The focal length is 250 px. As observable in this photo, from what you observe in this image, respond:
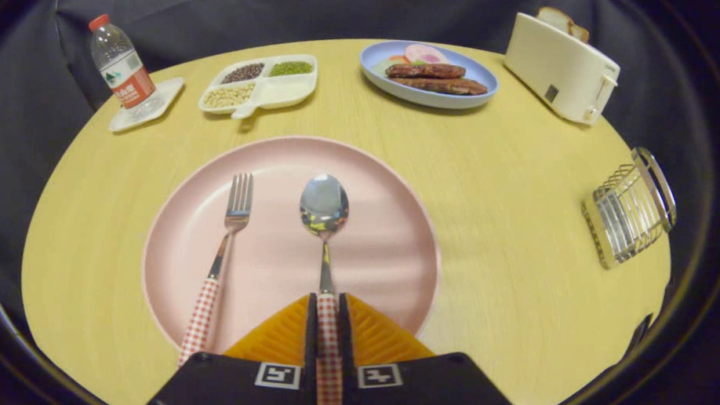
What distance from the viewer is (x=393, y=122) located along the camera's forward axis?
27.4cm

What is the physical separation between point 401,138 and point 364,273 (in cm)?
16.6

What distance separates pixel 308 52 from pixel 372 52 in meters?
0.134

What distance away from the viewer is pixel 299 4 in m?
0.403

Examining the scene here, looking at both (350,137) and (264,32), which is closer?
(350,137)

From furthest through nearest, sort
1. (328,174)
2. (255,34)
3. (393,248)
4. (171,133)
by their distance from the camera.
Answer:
1. (255,34)
2. (171,133)
3. (328,174)
4. (393,248)

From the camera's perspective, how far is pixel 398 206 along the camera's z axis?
0.625ft

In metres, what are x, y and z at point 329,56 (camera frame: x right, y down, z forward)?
(-0.048, -0.300, 0.378)

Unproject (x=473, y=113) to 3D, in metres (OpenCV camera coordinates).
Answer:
(0.156, -0.133, 0.295)

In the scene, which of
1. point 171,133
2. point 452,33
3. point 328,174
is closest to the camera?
point 328,174

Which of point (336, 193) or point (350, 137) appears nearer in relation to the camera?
point (336, 193)

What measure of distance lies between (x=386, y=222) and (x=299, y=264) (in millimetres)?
73

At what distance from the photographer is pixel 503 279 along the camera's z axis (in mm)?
178

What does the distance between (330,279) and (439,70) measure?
1.024 feet

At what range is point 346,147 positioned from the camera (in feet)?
0.672

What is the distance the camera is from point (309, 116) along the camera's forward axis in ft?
0.904

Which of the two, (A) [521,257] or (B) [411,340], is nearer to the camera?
(B) [411,340]

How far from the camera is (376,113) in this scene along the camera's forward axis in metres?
0.283

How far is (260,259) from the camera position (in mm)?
173

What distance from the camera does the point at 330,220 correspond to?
0.615 feet

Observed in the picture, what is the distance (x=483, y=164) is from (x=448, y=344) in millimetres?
201

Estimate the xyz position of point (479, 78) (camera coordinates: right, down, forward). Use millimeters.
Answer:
(204, -227, 332)

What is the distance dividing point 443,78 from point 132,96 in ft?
1.488
